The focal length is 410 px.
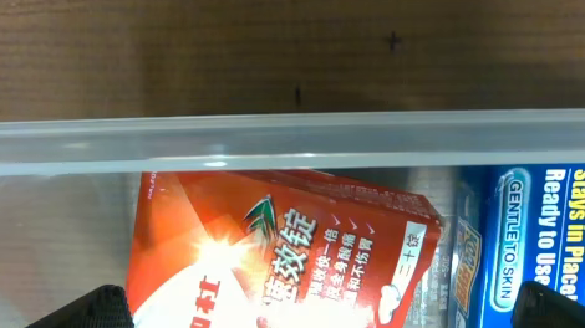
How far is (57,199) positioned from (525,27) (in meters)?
0.18

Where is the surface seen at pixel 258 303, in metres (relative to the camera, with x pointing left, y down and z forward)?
(0.009, 0.040, 0.115)

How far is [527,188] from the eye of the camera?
0.362 feet

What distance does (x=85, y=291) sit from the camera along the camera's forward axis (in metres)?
0.16

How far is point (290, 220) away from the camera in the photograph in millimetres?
111

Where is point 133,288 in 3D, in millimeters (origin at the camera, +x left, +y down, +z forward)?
(45, 36, 117)

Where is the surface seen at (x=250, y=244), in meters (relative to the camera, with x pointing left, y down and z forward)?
(0.011, 0.022, 0.112)

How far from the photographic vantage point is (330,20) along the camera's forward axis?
0.452ft

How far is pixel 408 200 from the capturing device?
11.8 centimetres

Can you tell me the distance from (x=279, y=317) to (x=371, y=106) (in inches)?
3.01

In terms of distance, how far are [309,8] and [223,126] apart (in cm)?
5.0

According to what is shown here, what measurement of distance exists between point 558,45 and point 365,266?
10.4 cm

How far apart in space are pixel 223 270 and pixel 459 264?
0.08 meters

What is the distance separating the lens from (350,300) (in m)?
0.11

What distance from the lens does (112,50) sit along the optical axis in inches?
5.61

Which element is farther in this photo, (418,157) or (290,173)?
(418,157)

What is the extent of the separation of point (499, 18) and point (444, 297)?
0.339 feet

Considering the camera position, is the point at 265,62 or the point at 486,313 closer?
the point at 486,313

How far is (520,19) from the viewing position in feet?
0.44

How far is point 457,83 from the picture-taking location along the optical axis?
0.14 m

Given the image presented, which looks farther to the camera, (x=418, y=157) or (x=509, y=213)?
(x=418, y=157)
